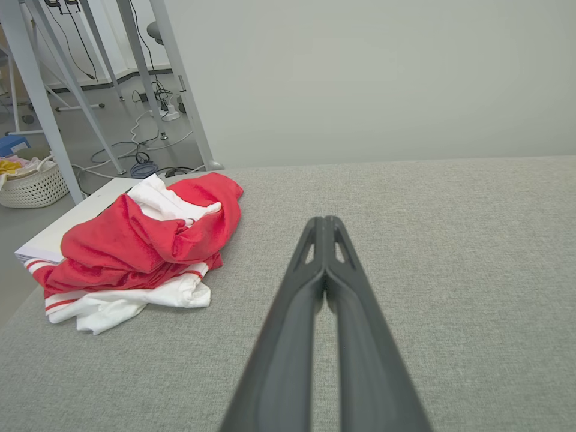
depth at the point at column 49, row 65:
243 cm.
distance between the garment at column 138, row 246 and the laundry basket at column 27, row 182:
120 cm.
distance the point at column 459, row 294 to the point at column 49, row 65:
331 cm.
